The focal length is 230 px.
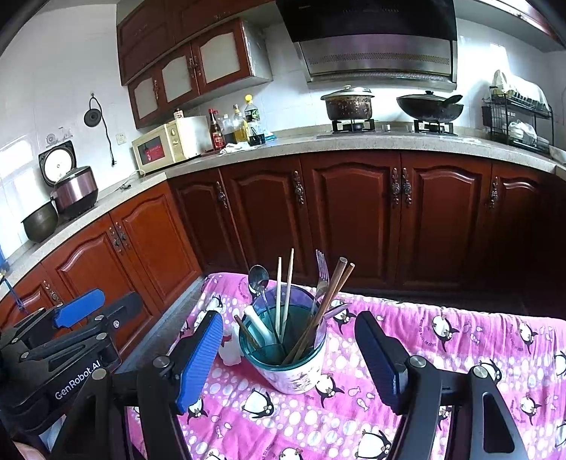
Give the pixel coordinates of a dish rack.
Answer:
[516, 123]

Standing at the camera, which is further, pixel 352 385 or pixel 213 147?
pixel 213 147

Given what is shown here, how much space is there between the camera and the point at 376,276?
104.1 centimetres

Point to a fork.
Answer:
(321,273)

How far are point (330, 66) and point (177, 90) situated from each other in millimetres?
955

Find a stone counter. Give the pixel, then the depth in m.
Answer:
(358, 142), 0.782 m

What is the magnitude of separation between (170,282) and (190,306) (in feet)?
0.636

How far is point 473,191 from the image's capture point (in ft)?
2.232

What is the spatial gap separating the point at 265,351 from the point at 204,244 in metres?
1.134

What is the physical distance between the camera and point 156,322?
111.7cm

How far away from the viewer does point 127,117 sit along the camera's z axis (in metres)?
1.359

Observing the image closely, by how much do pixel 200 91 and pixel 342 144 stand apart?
0.964 meters

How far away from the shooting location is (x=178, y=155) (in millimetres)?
1334

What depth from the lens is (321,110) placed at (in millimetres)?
1275

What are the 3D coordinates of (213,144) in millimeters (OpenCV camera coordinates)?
(-421, -526, 1314)

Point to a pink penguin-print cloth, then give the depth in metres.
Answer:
(452, 345), 0.274 metres

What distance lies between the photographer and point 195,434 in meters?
0.239

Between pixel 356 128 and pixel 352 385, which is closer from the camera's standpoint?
pixel 352 385

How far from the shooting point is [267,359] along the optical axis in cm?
30.6

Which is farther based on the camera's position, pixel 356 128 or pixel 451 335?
pixel 356 128

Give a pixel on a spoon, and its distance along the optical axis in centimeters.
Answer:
(258,279), 30.4 centimeters

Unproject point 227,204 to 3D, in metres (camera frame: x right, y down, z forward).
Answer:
(-0.280, -0.133, 1.148)

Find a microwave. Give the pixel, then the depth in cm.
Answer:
[168,146], 130.7 cm
